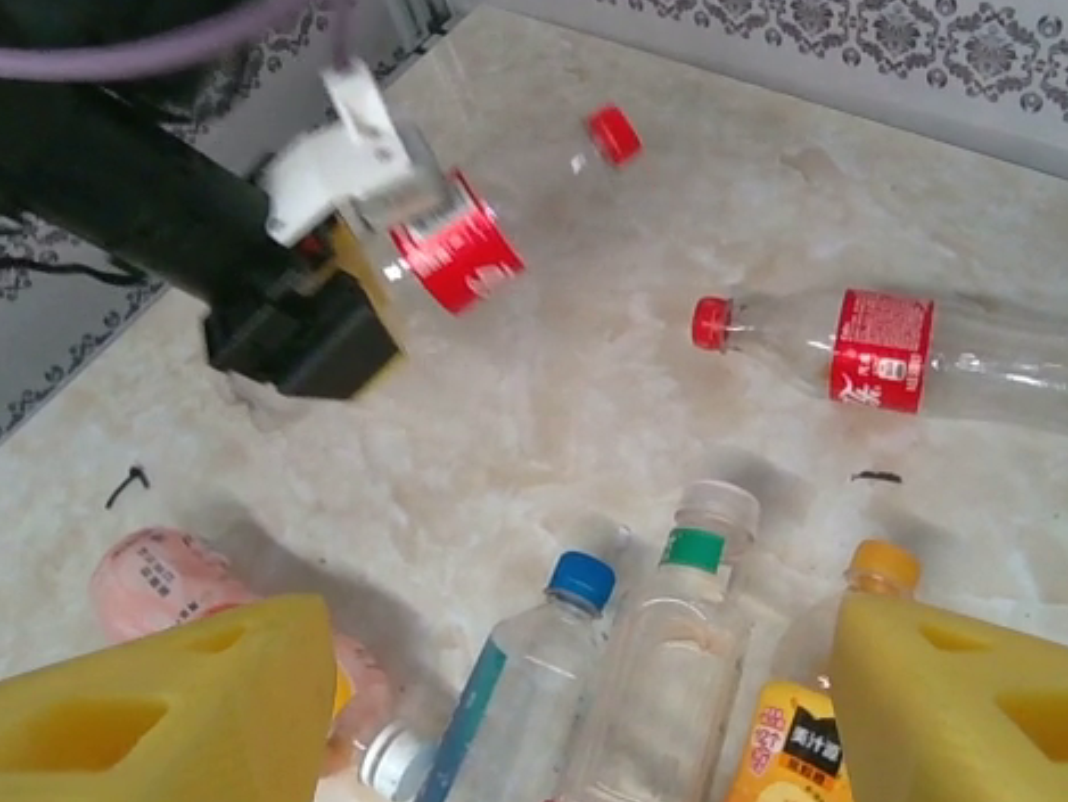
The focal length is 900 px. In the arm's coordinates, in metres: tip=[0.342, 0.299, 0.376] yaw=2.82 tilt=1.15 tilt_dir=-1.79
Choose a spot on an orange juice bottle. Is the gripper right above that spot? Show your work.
Orange juice bottle: at (795, 755)
Where the gripper would land: below the picture
Offset right in the picture ~ 0.018 m
Offset up in the picture ~ 0.052 m
Picture right, in the arm's axes = (cos(yaw), sin(yaw)) = (cos(2.82), sin(2.82)) = (-0.949, 0.316)
Picture up, in the arm's axes = (-sin(yaw), cos(yaw)) = (-0.316, -0.949)
Move = offset right * picture right + offset up * picture up = 0.018 * (-0.949, 0.316) + 0.052 * (-0.316, -0.949) = (-0.034, -0.044) m
Goal = tip + move = (0.342, 0.299) + (-0.034, -0.044) = (0.308, 0.255) m
Length of the move = sqrt((-0.034)**2 + (-0.044)**2) = 0.056 m
Lined up (within 0.02 m)? 0.056 >= 0.02, so no
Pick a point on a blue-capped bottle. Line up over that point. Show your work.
Blue-capped bottle: at (579, 584)
Where the gripper would land: below the picture
Offset right in the picture ~ -0.072 m
Offset up in the picture ~ 0.136 m
Picture right, in the arm's axes = (cos(yaw), sin(yaw)) = (cos(2.82), sin(2.82)) = (-0.949, 0.316)
Picture up, in the arm's axes = (-sin(yaw), cos(yaw)) = (-0.316, -0.949)
Move = offset right * picture right + offset up * picture up = -0.072 * (-0.949, 0.316) + 0.136 * (-0.316, -0.949) = (0.025, -0.152) m
Goal = tip + move = (0.342, 0.299) + (0.025, -0.152) = (0.367, 0.147) m
Length of the move = sqrt(0.025**2 + (-0.152)**2) = 0.154 m
Already lined up (within 0.02 m)? 0.154 >= 0.02, so no
